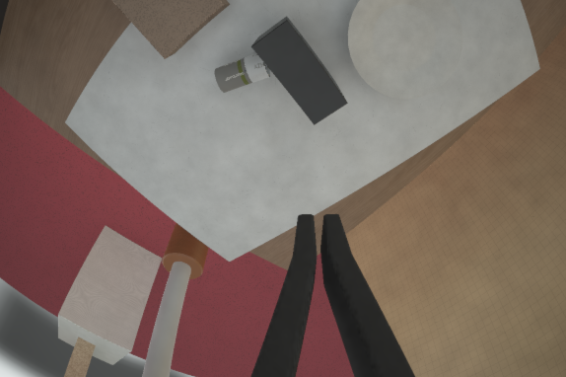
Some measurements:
Prompt: Give the straight-line distance between the battery and the tool tip. [m] Answer in a sentence.
Response: The battery sits 0.258 m from the gripper's fingertips.

Prompt: you're the gripper. is the box at (299, 70) less than 0.094 m from your fingertips?
Response: No

Prompt: does the gripper need to shift right to line up with the surface at (129, 169)
Response: No

Prompt: For alignment with the surface at (374, 192), what lateral step should the arm take? [m] Answer in a sentence.
Response: Measured left/right from the fingertips, the surface at (374, 192) sits 0.130 m to the right.

